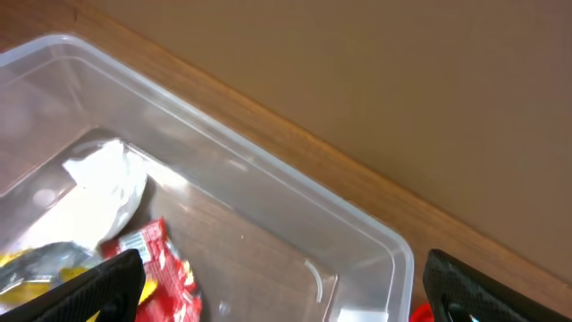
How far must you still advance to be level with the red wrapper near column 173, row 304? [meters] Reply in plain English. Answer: The forward offset of the red wrapper near column 173, row 304 from the gripper's fingertips along the approach axis is 0.073 m.
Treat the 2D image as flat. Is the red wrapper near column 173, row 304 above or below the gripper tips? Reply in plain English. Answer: The red wrapper near column 173, row 304 appears below the gripper tips in the 2D image.
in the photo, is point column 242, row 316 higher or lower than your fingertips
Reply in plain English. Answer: In the photo, point column 242, row 316 appears lower than the fingertips.
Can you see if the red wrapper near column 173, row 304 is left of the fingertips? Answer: yes
